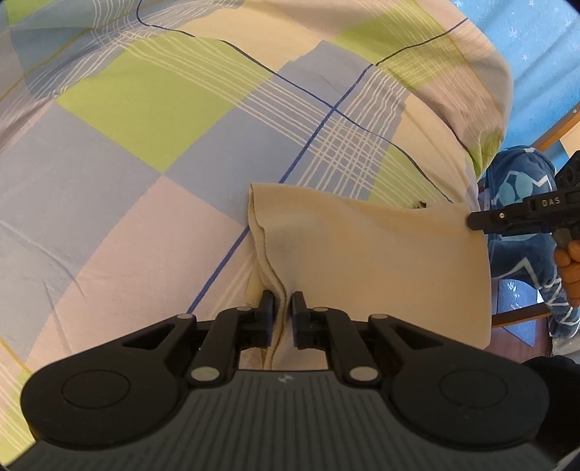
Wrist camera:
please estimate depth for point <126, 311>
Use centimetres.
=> 13.2 centimetres
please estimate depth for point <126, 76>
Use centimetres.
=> 18.3 centimetres
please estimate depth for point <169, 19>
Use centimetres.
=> 22.8 centimetres
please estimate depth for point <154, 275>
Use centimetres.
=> 14.6 centimetres
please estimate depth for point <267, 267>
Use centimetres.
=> 16.1 centimetres
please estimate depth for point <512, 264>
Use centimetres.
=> 42.6 centimetres
